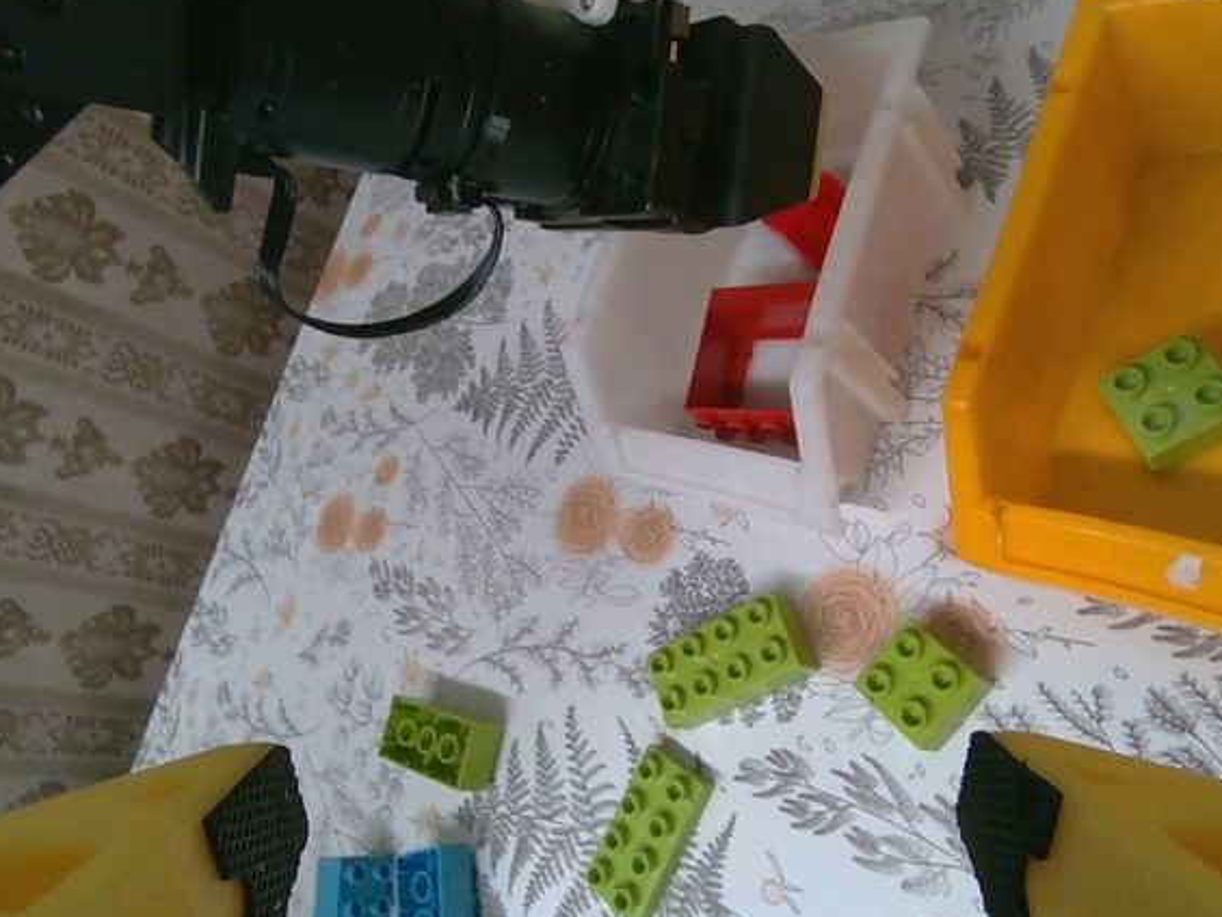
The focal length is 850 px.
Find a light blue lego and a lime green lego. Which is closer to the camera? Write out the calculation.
Light blue lego: at (437, 905), depth ≈ 38.6 cm
Lime green lego: at (1173, 401), depth ≈ 26.1 cm
Comparison: 26.1 < 38.6
Closer to the camera: lime green lego
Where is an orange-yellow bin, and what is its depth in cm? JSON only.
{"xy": [1156, 228], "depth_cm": 29.8}
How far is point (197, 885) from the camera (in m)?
0.073
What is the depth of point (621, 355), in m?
0.366
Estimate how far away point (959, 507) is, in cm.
26.9
